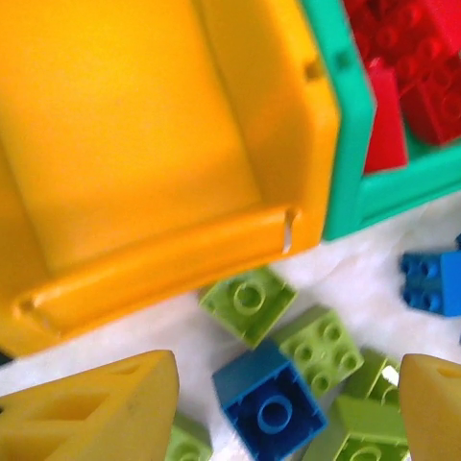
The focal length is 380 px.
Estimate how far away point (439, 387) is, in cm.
7.3
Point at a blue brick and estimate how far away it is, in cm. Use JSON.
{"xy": [267, 400], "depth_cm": 14.5}
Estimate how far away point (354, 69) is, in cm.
11.6
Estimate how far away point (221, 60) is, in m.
0.17
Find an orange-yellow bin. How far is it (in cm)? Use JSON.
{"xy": [160, 132], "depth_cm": 17.3}
